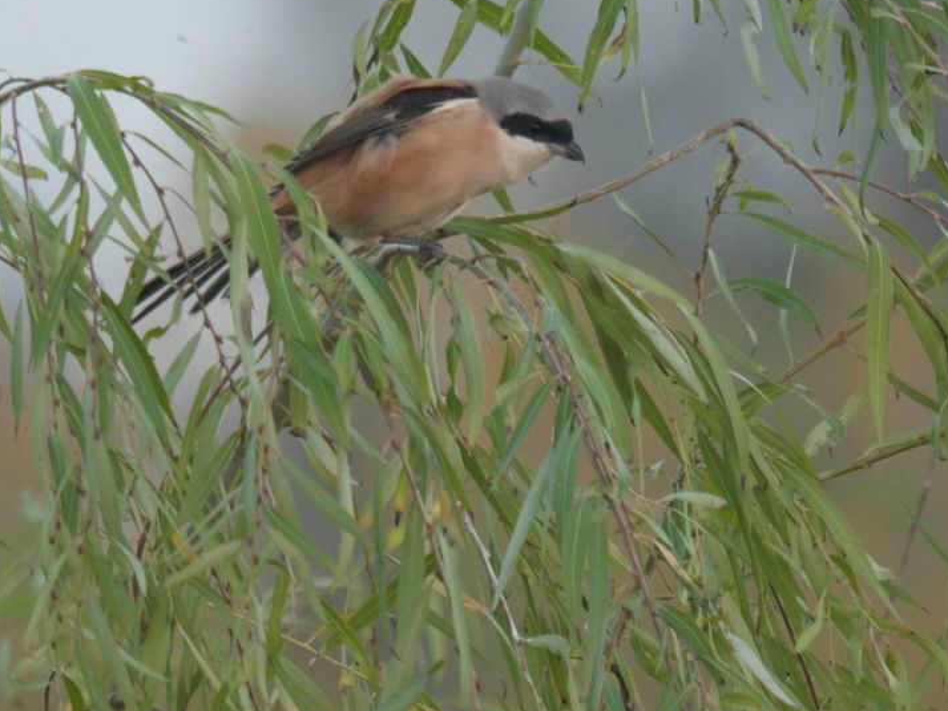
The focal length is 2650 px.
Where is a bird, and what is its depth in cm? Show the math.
Position in the image: (402, 166)
Edge pixels: (137, 302), (552, 101)
Size in pixels = sqrt((552 - 137)^2 + (302 - 101)^2) = 461 px
Real size: about 22.2 cm
Distance from the camera = focal length * real size / size in pixels = 2650 * 22.2 / 461 = 127.6 cm
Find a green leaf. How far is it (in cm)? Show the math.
Position in the image: (878, 324)
Edge pixels: (878, 239), (878, 437)
Size in pixels = 437 - 239 = 198 px
Real size: about 7.6 cm
Distance from the camera = focal length * real size / size in pixels = 2650 * 7.6 / 198 = 101.7 cm
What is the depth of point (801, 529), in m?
1.05
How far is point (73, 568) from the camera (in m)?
0.89
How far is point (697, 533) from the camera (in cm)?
102.9
